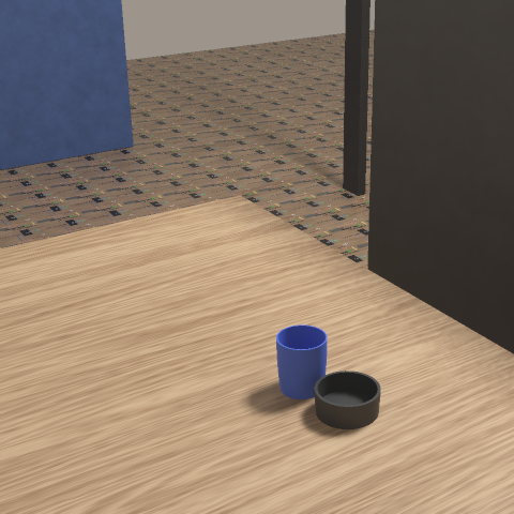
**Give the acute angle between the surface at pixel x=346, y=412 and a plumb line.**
Around 1 degree.

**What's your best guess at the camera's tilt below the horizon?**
Around 24 degrees.

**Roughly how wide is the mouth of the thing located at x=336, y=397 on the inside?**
Around 6 centimetres.

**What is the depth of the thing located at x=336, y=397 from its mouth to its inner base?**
Around 2 centimetres.

